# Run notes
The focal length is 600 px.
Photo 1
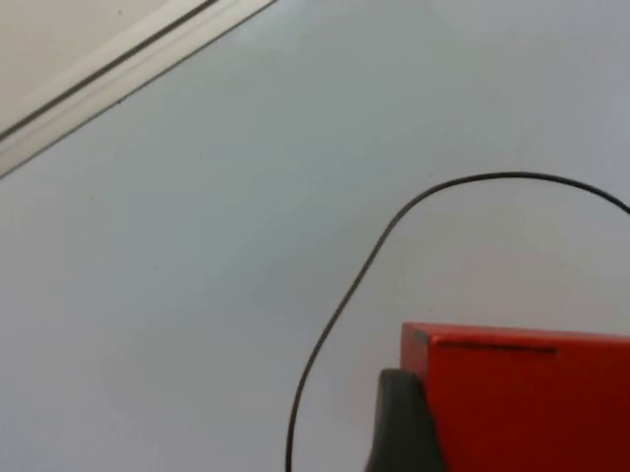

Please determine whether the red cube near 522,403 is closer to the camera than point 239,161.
Yes.
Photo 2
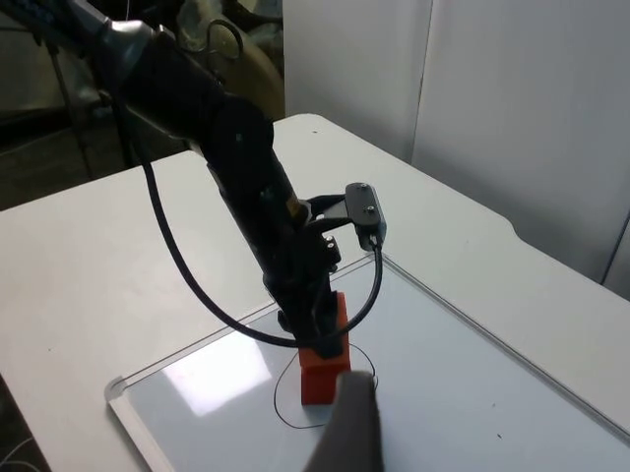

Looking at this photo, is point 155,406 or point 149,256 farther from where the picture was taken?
The more distant is point 149,256.
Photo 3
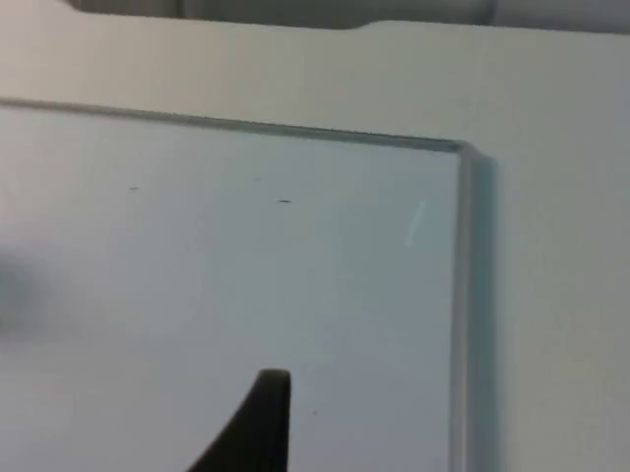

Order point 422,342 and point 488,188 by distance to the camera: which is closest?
That would be point 422,342.
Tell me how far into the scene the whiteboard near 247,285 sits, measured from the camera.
Roughly 45.8 cm from the viewpoint.
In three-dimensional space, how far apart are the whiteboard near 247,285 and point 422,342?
I'd say 13.8 cm.
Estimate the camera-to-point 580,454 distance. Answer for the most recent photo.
Maybe 37.0 cm.
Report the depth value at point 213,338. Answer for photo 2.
Roughly 69.4 cm from the viewpoint.
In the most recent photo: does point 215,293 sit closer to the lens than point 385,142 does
Yes.
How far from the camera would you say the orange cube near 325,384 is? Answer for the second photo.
I'd estimate 59.7 cm.
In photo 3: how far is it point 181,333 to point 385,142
Straight line: 27.0 cm.
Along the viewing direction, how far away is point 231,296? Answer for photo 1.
I'd say 17.0 cm.
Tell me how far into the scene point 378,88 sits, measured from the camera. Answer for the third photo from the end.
17.5 cm from the camera.
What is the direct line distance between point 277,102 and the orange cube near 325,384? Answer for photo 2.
Close to 138.1 cm.
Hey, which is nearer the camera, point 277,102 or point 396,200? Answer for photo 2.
Point 396,200, by the look of it.
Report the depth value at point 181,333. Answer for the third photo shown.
43.0 cm, roughly.
